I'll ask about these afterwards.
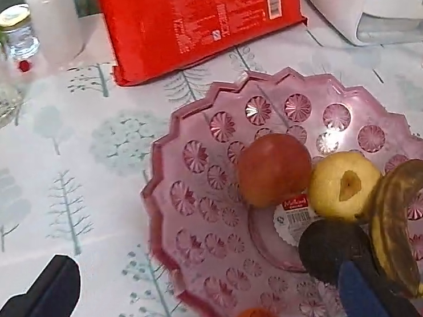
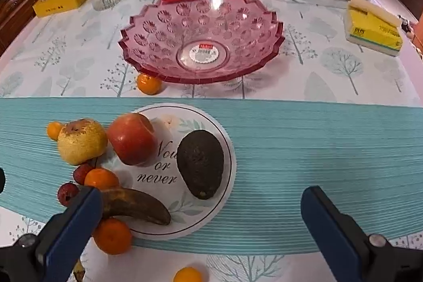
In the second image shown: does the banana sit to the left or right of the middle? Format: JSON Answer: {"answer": "left"}
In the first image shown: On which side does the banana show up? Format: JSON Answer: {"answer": "right"}
